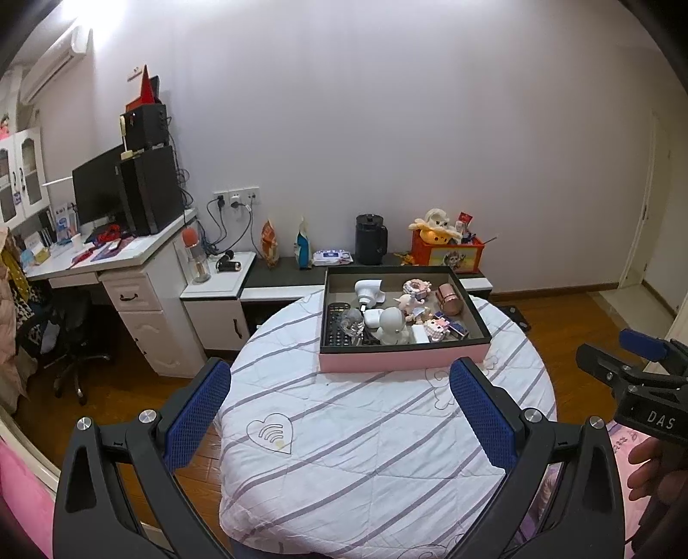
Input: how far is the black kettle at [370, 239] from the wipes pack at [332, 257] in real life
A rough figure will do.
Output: About 0.22 m.
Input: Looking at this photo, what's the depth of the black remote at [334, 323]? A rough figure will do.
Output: About 0.48 m.
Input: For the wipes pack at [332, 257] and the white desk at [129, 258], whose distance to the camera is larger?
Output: The wipes pack.
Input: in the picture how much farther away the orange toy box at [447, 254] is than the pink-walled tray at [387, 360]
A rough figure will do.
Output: About 0.78 m.
